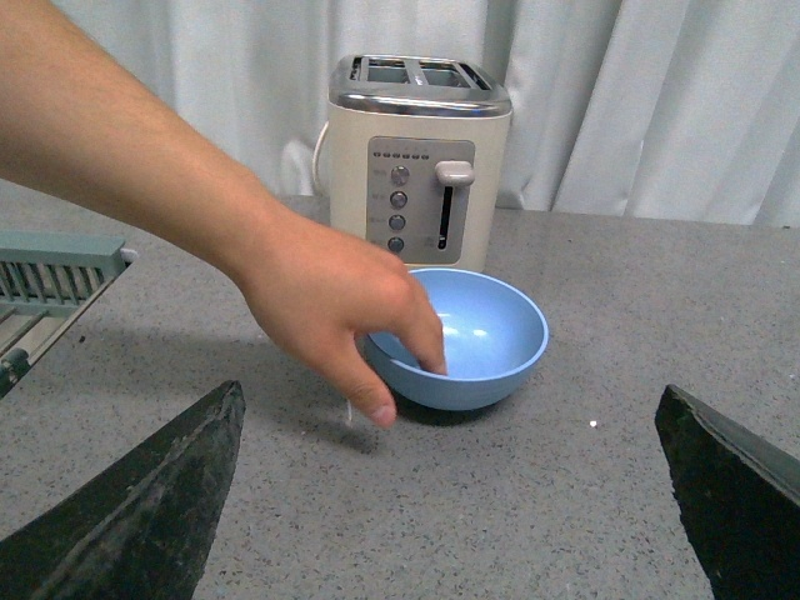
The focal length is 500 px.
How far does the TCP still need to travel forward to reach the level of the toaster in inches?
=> The toaster is 13.1 inches ahead.
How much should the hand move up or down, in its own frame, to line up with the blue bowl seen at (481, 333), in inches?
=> Move 6.4 inches down.
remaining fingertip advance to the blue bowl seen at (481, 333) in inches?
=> Around 10.9 inches forward.
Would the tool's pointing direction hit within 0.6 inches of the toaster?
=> Nope.
